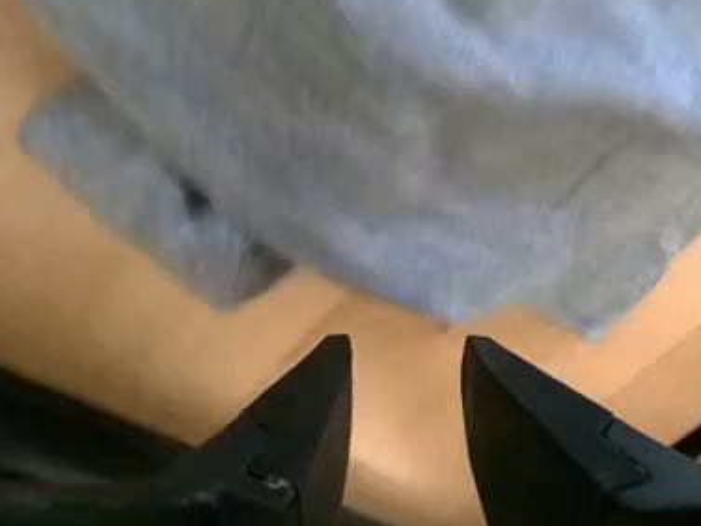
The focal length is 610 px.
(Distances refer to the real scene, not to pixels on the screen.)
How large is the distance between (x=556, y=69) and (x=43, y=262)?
0.367 ft

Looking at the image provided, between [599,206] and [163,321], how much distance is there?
0.106 m

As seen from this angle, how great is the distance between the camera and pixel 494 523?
87 mm

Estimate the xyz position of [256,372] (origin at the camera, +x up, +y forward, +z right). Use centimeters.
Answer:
(-2.8, 15.7, -2.5)

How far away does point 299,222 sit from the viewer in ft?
0.424

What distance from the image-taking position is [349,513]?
0.659 feet

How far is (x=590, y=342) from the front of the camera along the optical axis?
0.175 m

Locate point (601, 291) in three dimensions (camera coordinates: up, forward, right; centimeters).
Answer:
(-0.7, 15.7, 6.4)

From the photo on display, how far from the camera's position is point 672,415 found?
0.207 m

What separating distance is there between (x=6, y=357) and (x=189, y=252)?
54 mm

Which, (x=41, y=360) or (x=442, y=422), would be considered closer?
(x=41, y=360)

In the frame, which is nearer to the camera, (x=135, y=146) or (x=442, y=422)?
(x=135, y=146)

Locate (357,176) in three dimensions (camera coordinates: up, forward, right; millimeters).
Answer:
(18, 126, 1)

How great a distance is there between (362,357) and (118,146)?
81 mm

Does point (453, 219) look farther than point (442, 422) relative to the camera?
No

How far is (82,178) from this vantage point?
0.117 meters

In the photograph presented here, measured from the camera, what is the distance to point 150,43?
107 millimetres

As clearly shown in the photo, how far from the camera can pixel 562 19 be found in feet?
0.385

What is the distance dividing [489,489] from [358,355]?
75mm

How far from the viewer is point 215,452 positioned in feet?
0.209

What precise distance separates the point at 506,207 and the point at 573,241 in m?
0.021
